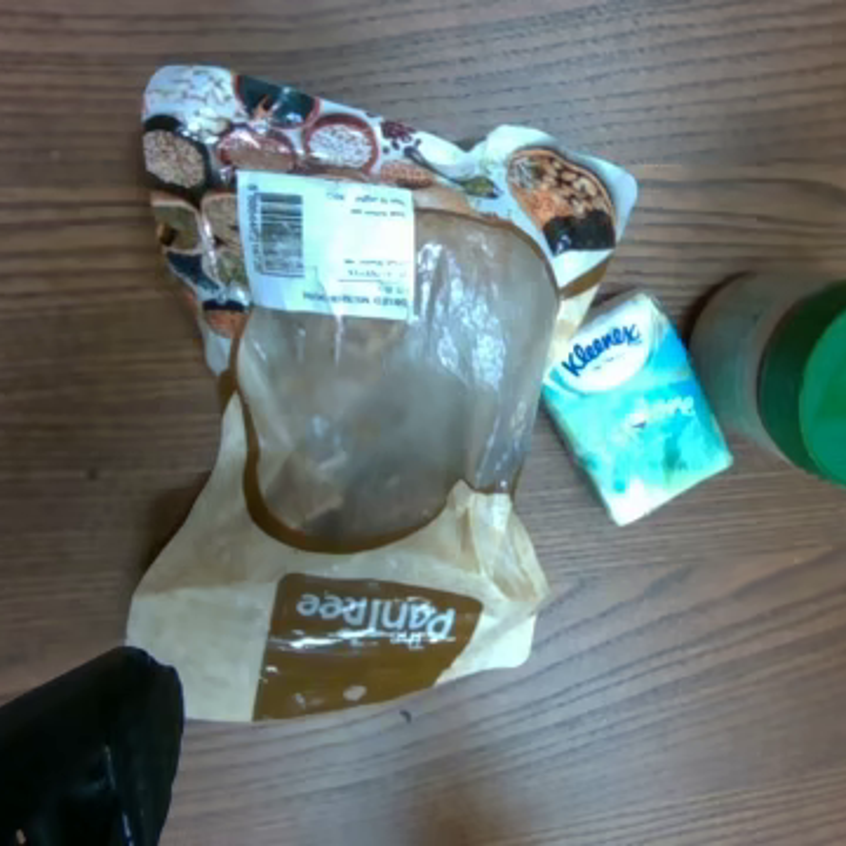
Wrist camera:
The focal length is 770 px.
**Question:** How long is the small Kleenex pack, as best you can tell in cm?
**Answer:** about 7.4 cm

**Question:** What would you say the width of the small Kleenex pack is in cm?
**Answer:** about 5.2 cm

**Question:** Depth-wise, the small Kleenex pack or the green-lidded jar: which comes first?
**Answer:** the green-lidded jar

